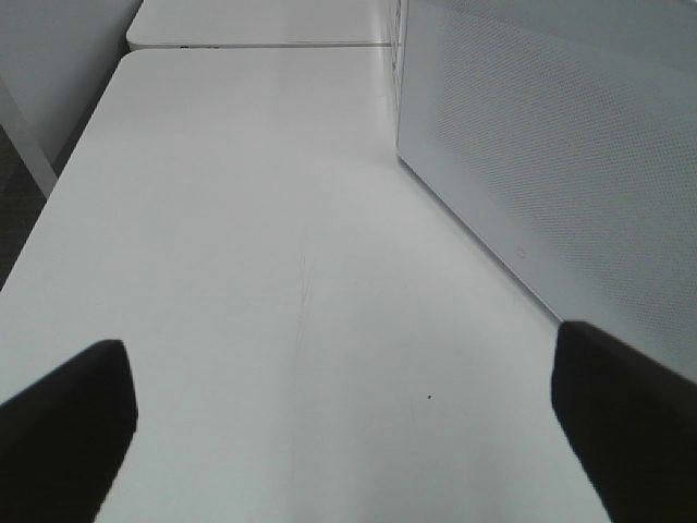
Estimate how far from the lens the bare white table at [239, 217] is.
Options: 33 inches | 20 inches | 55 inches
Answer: 20 inches
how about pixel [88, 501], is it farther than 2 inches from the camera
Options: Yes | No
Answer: Yes
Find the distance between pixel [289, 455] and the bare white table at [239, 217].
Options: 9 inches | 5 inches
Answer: 9 inches
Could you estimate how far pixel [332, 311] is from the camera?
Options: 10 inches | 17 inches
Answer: 17 inches
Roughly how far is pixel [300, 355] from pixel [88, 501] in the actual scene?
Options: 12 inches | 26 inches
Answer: 12 inches
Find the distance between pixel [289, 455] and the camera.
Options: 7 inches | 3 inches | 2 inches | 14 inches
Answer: 14 inches
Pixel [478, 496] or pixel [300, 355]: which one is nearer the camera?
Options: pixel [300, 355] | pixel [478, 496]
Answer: pixel [478, 496]
